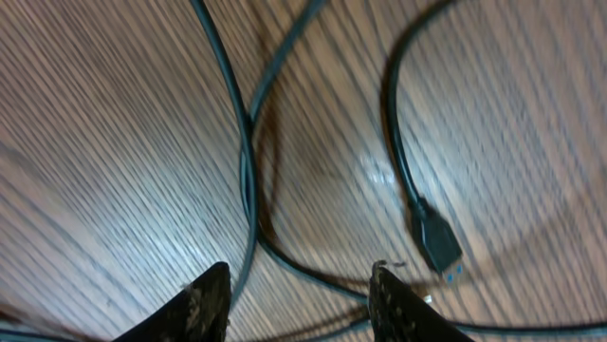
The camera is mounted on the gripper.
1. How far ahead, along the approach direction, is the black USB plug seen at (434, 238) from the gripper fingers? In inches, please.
The black USB plug seen at (434, 238): 1.7 inches.
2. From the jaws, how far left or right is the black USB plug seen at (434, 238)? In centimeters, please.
6.1 centimeters to the right, more or less.
